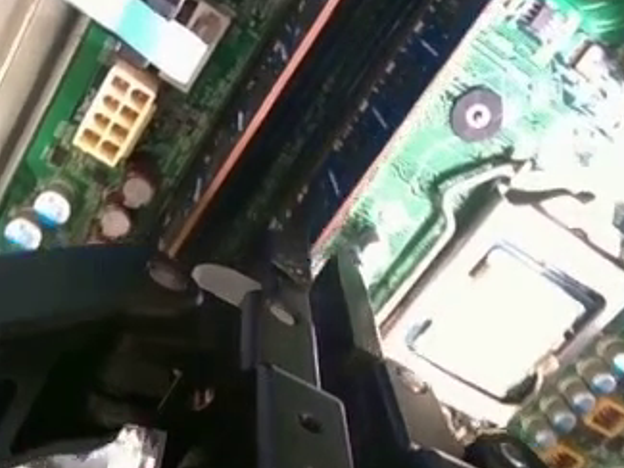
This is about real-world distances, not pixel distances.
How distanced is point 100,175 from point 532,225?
0.100m

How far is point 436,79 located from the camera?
0.459 feet

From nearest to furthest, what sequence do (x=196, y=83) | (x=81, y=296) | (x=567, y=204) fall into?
(x=81, y=296), (x=196, y=83), (x=567, y=204)

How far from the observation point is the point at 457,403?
0.659ft

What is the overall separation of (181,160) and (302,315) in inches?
2.23

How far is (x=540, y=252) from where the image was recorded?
0.605 ft

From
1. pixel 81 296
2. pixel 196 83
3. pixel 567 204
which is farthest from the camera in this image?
pixel 567 204

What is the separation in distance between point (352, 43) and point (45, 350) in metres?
0.098

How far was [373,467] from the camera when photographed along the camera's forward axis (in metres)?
0.106

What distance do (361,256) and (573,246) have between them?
5.0 centimetres

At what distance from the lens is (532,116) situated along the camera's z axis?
175 millimetres

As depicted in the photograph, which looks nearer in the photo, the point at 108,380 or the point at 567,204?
the point at 108,380

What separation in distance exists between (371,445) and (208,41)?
86 millimetres

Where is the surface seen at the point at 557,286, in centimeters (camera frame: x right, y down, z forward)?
(6.0, 1.3, 18.8)

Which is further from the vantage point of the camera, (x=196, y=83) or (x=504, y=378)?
(x=504, y=378)

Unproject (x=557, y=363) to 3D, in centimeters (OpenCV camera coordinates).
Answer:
(6.4, 3.4, 19.7)

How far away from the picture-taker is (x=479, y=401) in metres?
0.201

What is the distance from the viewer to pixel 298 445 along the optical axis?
0.084 meters

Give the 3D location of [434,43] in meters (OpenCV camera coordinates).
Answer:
(0.022, -0.034, 0.142)

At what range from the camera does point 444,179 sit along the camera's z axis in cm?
18.0

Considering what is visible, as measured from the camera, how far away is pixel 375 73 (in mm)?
158

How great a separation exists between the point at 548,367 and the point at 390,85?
9.0 centimetres

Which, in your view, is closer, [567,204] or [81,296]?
[81,296]
